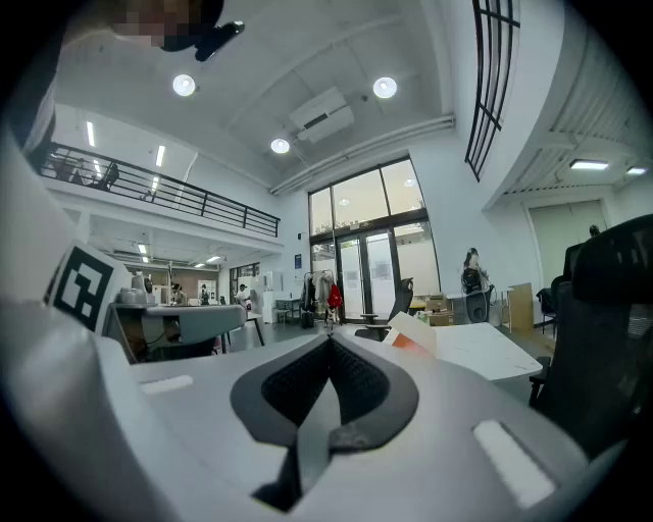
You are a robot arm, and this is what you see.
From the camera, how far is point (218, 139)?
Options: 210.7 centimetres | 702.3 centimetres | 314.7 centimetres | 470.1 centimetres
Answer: 314.7 centimetres
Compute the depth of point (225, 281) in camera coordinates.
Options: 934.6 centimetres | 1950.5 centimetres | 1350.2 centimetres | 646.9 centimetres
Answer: 646.9 centimetres
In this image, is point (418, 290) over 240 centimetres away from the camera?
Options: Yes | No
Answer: Yes
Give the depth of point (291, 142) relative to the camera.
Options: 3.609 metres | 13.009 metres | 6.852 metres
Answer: 3.609 metres
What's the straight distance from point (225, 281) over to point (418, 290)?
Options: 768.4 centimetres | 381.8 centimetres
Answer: 768.4 centimetres
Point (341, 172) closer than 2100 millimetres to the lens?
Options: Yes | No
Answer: No
